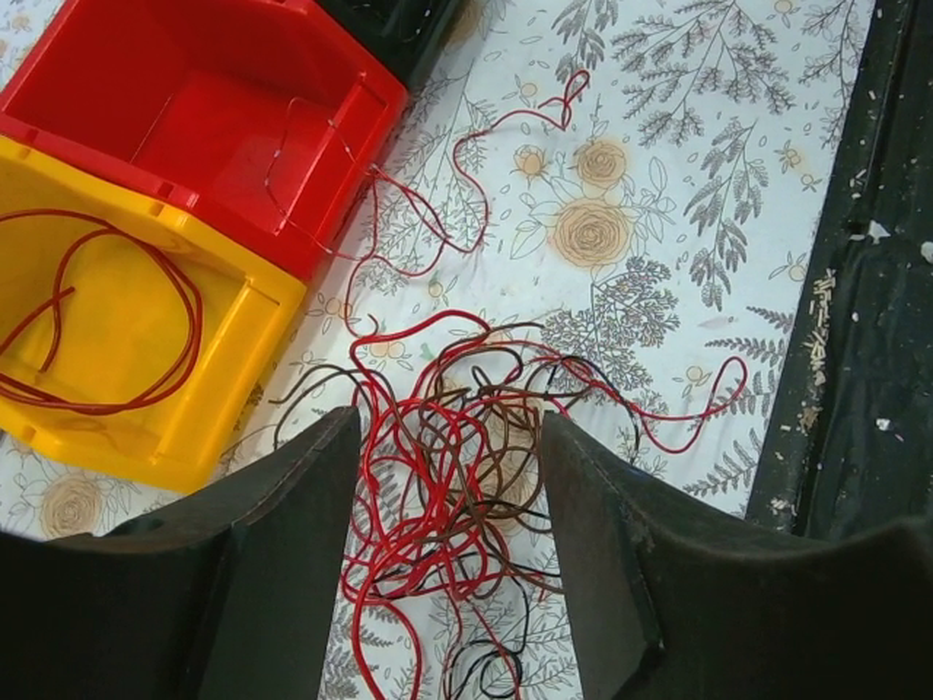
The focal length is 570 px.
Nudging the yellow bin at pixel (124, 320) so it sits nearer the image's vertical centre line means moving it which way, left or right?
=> right
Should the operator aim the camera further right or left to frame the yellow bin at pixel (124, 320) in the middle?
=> left
